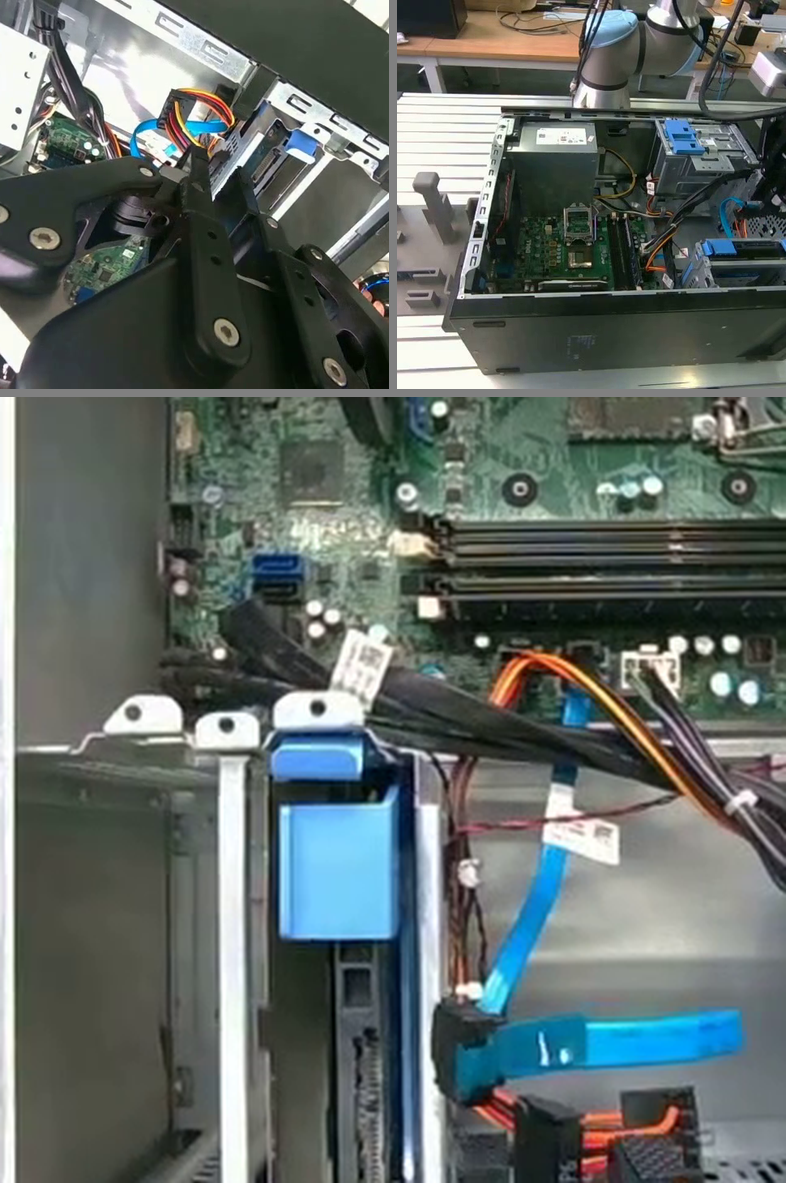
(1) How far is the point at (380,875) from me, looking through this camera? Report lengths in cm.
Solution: The point at (380,875) sits about 19.0 cm away.
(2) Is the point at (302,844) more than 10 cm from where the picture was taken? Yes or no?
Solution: Yes
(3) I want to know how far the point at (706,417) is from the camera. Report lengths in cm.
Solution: Around 32.6 cm.
